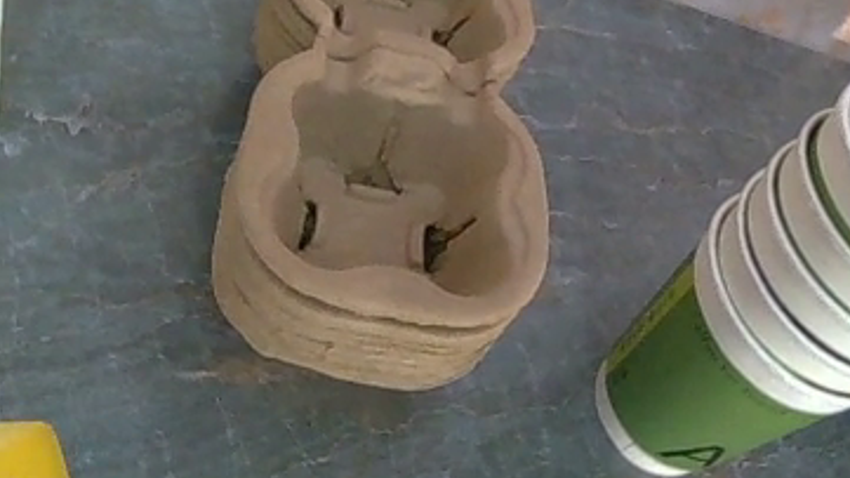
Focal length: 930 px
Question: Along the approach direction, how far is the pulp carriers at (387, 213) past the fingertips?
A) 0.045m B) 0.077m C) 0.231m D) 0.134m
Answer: C) 0.231m

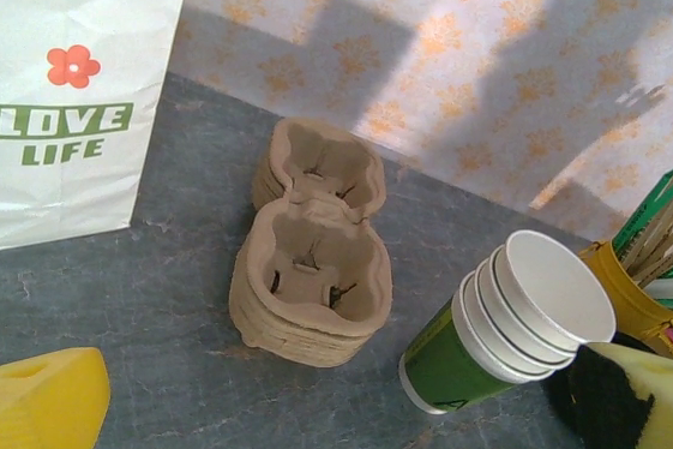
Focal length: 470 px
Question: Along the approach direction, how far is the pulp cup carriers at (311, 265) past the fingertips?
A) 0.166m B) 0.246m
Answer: B) 0.246m

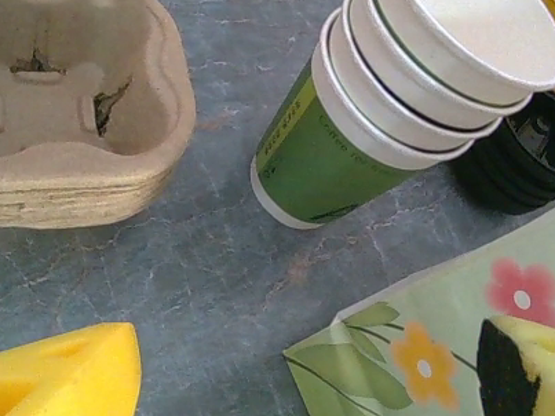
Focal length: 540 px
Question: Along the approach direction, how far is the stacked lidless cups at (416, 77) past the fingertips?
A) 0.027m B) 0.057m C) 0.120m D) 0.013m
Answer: C) 0.120m

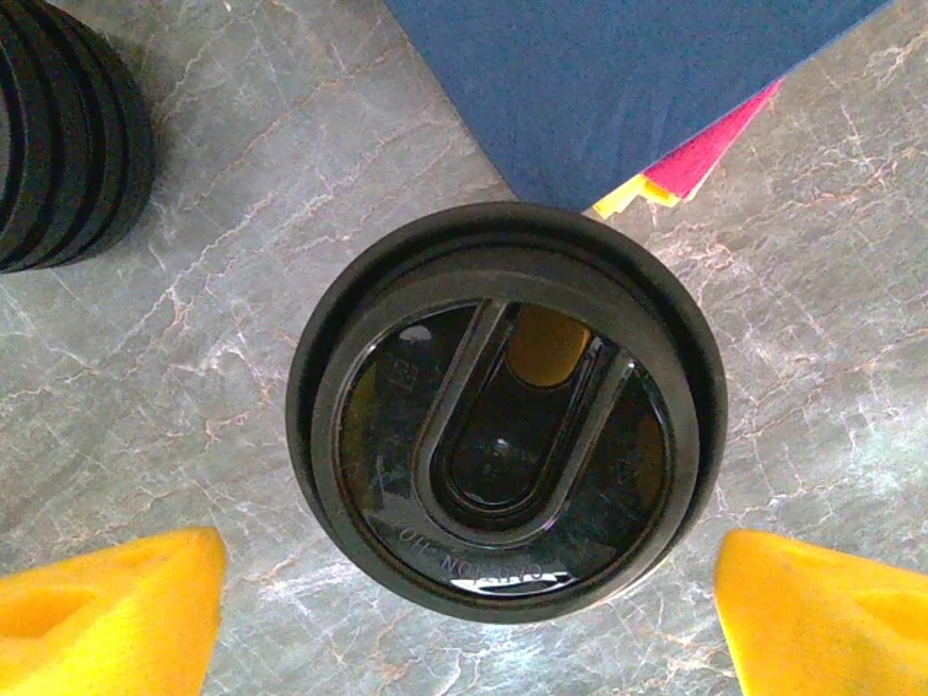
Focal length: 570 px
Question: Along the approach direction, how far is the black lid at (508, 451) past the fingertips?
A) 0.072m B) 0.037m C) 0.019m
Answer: C) 0.019m

